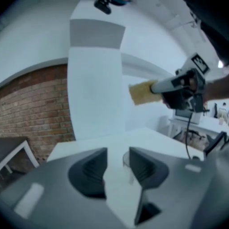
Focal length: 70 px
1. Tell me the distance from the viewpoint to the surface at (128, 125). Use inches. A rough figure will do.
32 inches from the camera.
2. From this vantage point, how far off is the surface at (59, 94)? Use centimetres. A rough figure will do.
Depth: 53 centimetres.
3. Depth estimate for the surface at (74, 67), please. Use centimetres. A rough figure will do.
About 38 centimetres from the camera.
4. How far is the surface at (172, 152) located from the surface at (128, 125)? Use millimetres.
I get 552 millimetres.
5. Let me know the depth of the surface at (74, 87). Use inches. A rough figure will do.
Estimated at 16 inches.
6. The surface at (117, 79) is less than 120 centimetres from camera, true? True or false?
true
